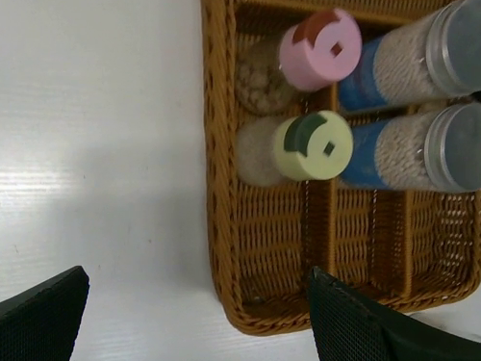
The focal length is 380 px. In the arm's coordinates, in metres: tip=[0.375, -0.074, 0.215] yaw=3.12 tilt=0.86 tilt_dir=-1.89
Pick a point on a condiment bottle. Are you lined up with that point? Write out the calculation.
Condiment bottle: at (298, 62)
Where the gripper would land, going straight down: (132, 232)
Error right in the picture ~ 0.099 m
Error up in the picture ~ 0.123 m
Picture right, in the arm's axes = (cos(yaw), sin(yaw)) = (cos(3.12), sin(3.12)) = (-1.000, 0.022)
Picture up, in the arm's axes = (-sin(yaw), cos(yaw)) = (-0.022, -1.000)
Move = error right * picture right + error up * picture up = 0.099 * (-1.000, 0.022) + 0.123 * (-0.022, -1.000) = (-0.102, -0.121) m
Goal = tip + move = (0.375, -0.074) + (-0.102, -0.121) = (0.273, -0.195) m
Length of the move = sqrt((-0.102)**2 + (-0.121)**2) = 0.158 m
Lined up (within 0.02 m)? 0.158 >= 0.02, so no
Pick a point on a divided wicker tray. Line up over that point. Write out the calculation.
Divided wicker tray: at (409, 249)
Where the gripper would land, going straight down: (132, 232)
Error right in the picture ~ 0.253 m
Error up in the picture ~ -0.017 m
Picture right, in the arm's axes = (cos(yaw), sin(yaw)) = (cos(3.12), sin(3.12)) = (-1.000, 0.022)
Picture up, in the arm's axes = (-sin(yaw), cos(yaw)) = (-0.022, -1.000)
Move = error right * picture right + error up * picture up = 0.253 * (-1.000, 0.022) + (-0.017) * (-0.022, -1.000) = (-0.253, 0.023) m
Goal = tip + move = (0.375, -0.074) + (-0.253, 0.023) = (0.122, -0.051) m
Length of the move = sqrt((-0.253)**2 + 0.023**2) = 0.254 m
Lined up already (within 0.02 m)? 0.254 >= 0.02, so no
